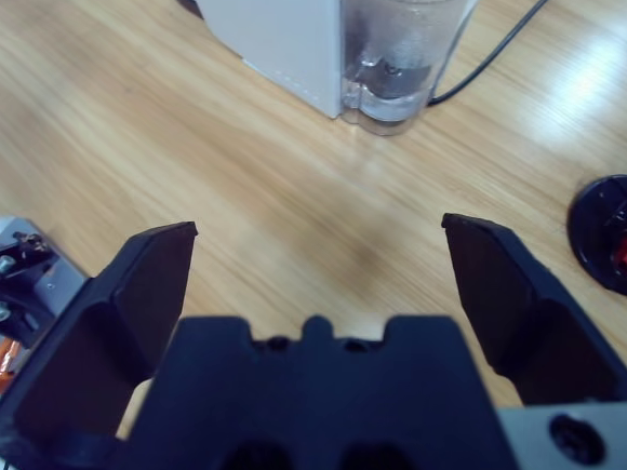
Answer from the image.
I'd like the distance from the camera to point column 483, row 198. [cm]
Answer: 30
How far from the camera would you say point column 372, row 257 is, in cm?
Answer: 29
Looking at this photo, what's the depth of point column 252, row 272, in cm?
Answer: 30
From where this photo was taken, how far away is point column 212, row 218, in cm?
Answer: 31
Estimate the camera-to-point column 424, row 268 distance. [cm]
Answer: 29
